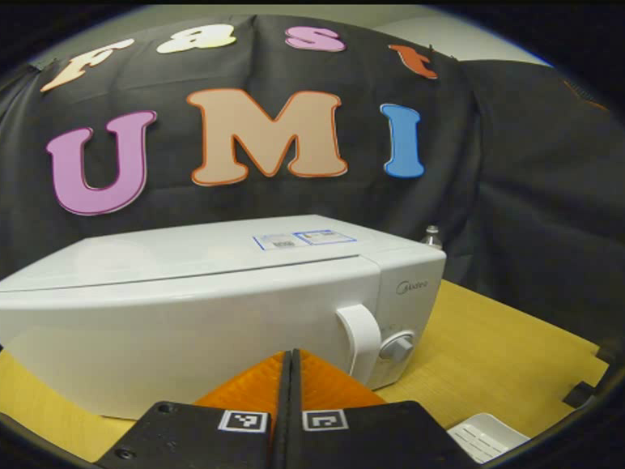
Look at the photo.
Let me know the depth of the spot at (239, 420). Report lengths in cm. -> 5.8
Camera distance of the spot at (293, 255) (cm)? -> 19.8
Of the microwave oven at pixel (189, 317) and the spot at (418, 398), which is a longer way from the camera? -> spot at (418, 398)
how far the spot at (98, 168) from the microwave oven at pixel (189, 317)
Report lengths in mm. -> 540
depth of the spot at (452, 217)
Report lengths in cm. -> 77.6
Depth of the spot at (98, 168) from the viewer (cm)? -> 41.1
